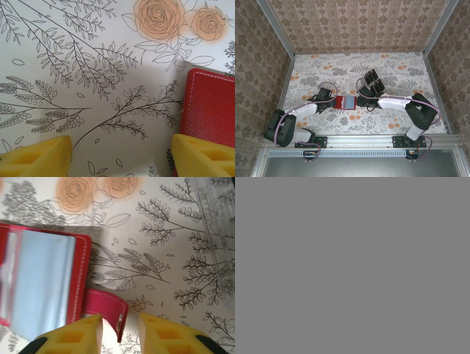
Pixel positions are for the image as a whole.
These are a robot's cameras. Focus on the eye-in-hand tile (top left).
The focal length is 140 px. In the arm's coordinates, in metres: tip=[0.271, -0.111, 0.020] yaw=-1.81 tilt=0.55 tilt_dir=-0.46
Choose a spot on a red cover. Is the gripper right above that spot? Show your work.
Red cover: at (210, 103)
Going straight down, the gripper lands at: (119, 138)
Gap right in the picture ≈ 0.065 m
Gap up in the picture ≈ 0.024 m
Picture right, in the arm's axes = (cos(yaw), sin(yaw)) = (cos(-1.81), sin(-1.81)) = (-0.237, -0.972)
Picture up, in the arm's axes = (-sin(yaw), cos(yaw)) = (0.972, -0.237)
Move = gap right × picture right + gap up × picture up = 0.065 × (-0.237, -0.972) + 0.024 × (0.972, -0.237) = (0.008, -0.069) m
Goal = tip + move = (0.271, -0.111) + (0.008, -0.069) = (0.279, -0.180) m
Distance to move = √(0.008² + (-0.069)²) = 0.069 m
Lined up (within 0.02 m)? 0.069 ≥ 0.02, so no
